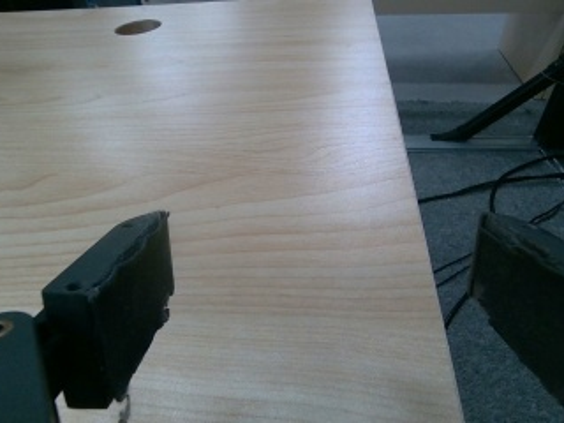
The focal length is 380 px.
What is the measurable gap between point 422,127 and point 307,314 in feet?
4.612

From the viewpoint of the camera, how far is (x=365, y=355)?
12.6 cm

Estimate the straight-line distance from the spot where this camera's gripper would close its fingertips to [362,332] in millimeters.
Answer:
44

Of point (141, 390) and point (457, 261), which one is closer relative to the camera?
point (141, 390)

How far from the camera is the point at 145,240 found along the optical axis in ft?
0.270

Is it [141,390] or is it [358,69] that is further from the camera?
[358,69]

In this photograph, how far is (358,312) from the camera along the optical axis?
5.43 inches

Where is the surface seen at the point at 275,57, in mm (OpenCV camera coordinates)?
(-5, -129, 320)

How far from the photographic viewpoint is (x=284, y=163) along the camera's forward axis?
20.8 centimetres

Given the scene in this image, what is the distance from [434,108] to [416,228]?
1.494 metres

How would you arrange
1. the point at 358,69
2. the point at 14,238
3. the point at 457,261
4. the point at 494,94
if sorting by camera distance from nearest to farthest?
the point at 14,238 < the point at 358,69 < the point at 457,261 < the point at 494,94

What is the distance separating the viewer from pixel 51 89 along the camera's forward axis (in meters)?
0.307

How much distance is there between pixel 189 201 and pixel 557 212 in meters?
1.196

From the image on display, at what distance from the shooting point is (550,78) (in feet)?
3.629

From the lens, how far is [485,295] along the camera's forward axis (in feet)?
0.280

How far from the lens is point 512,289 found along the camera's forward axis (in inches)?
3.01

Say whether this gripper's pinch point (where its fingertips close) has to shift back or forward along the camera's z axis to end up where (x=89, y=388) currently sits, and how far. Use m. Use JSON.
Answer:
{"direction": "back", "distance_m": 0.044}

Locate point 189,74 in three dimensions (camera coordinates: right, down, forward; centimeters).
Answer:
(-7.4, -10.9, 30.6)

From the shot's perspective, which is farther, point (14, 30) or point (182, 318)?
point (14, 30)

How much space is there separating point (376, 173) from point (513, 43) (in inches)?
79.28

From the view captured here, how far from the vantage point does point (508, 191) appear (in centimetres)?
114.9

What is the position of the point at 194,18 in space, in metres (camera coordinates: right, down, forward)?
(-0.096, -0.212, 0.421)

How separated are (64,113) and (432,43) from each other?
210.8cm

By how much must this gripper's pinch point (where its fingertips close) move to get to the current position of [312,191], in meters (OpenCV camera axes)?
(0.004, -0.016, 0.077)

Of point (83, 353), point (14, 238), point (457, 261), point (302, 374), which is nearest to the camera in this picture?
point (83, 353)

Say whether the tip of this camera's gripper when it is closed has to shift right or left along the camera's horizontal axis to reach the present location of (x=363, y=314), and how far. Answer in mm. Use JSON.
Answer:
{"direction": "right", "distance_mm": 18}

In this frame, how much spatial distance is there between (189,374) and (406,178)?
132 millimetres
